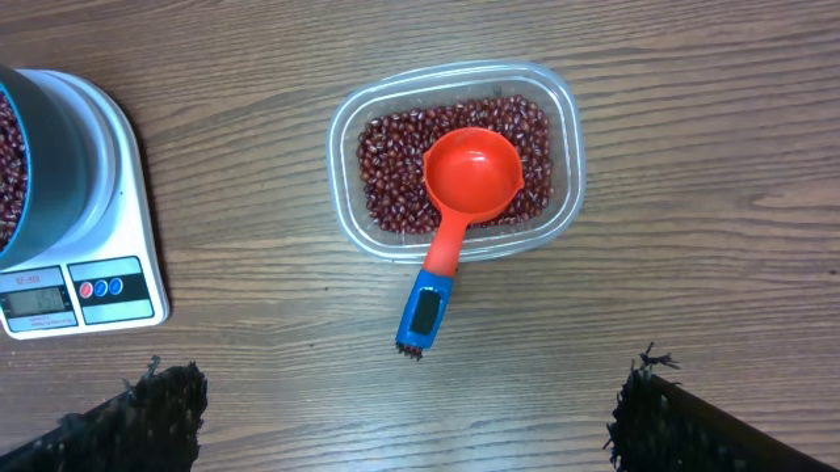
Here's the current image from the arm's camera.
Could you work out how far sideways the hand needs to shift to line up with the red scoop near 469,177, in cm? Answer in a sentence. The arm's lateral step to align the jaws with the red scoop near 469,177 is 3.4cm to the right.
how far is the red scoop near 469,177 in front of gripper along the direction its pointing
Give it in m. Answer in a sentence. For the fingertips to be even with the red scoop near 469,177, the arm must advance 0.201m.
